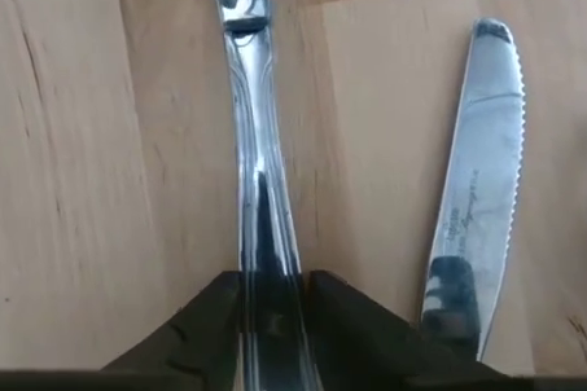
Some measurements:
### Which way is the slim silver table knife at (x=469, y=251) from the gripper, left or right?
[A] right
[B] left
A

